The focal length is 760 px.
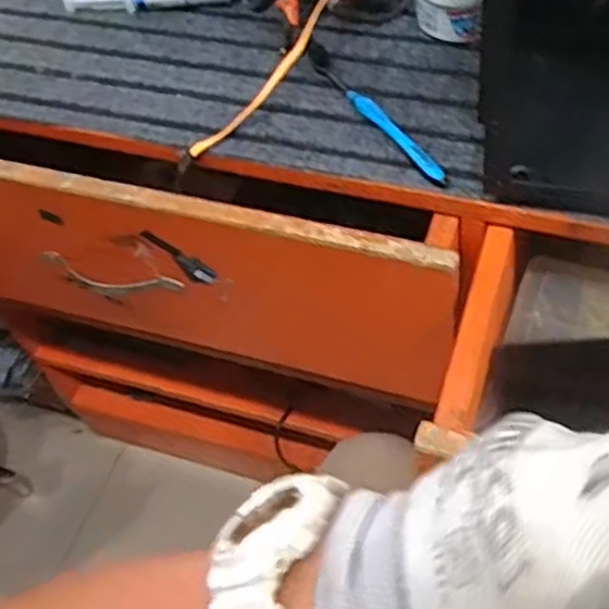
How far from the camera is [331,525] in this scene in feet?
0.949

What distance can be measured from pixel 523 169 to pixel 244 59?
0.263m

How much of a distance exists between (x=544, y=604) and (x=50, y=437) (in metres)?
1.310

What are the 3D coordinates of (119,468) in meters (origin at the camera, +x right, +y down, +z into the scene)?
(-0.300, 0.263, 1.329)

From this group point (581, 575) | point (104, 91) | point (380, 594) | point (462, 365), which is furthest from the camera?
point (104, 91)

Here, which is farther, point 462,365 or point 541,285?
point 541,285

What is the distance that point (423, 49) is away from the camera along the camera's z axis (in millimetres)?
615

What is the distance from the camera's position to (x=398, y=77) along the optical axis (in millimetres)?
601

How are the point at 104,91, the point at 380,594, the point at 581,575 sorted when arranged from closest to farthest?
the point at 581,575 → the point at 380,594 → the point at 104,91

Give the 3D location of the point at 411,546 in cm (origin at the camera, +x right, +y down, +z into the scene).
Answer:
(3.5, 7.6, 25.2)

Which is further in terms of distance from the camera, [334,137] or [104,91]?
[104,91]

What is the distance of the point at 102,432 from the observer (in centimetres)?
132.9

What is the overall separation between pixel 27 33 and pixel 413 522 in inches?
24.85

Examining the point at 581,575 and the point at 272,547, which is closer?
the point at 581,575

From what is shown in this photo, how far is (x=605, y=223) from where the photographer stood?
490mm

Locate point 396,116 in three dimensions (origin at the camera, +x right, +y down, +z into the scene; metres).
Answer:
(0.071, -0.145, 0.576)

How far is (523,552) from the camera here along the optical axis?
0.209 m

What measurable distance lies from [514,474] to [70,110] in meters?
0.536

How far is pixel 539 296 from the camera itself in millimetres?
595

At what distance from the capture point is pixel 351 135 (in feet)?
1.883

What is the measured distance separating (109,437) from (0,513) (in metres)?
0.218

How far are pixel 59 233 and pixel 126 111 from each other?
40.2cm

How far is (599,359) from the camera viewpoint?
573 millimetres
